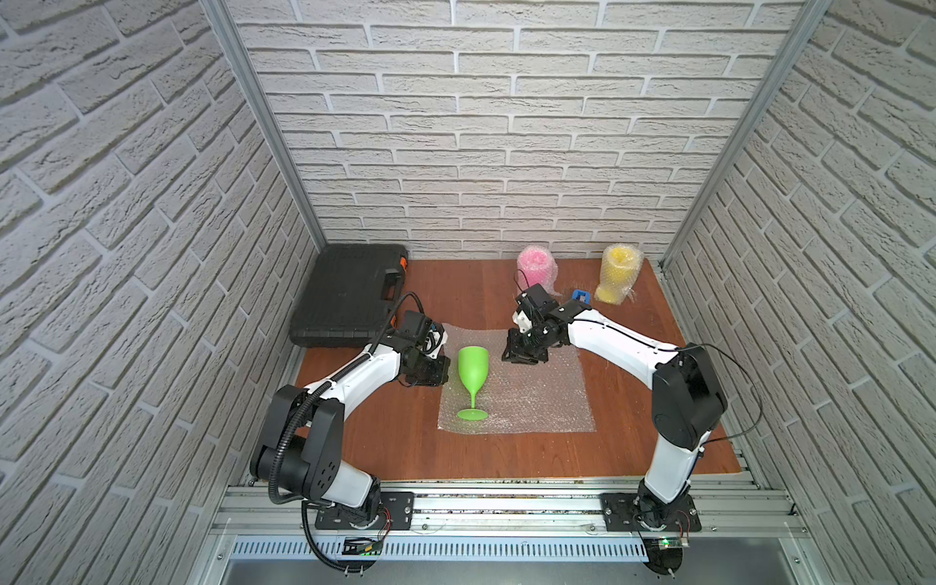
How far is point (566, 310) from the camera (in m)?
0.667
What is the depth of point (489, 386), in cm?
93.9
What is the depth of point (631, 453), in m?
0.836
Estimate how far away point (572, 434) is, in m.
0.866
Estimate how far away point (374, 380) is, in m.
0.567
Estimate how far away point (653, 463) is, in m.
0.623
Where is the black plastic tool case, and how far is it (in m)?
(348, 298), 1.030 m
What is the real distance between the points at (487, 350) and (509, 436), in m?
0.218
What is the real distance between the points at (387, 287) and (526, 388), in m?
0.522
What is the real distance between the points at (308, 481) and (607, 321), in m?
0.496
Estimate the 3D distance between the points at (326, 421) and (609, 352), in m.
0.431
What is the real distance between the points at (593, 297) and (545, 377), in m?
0.341
